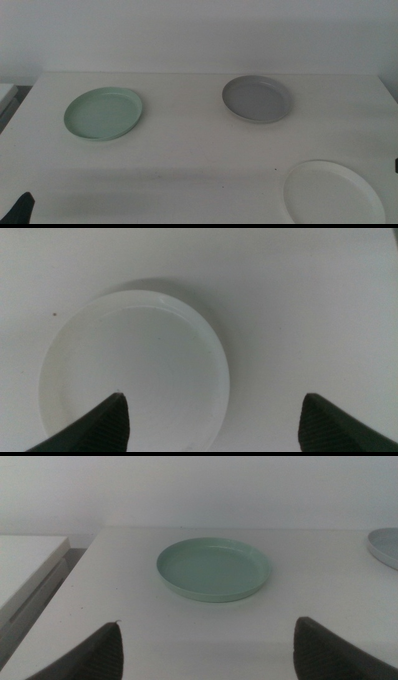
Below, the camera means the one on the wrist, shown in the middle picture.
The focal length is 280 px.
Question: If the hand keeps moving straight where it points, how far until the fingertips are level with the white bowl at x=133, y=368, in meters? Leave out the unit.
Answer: 0.161

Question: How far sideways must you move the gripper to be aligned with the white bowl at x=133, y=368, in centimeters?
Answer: 7.4 to the left

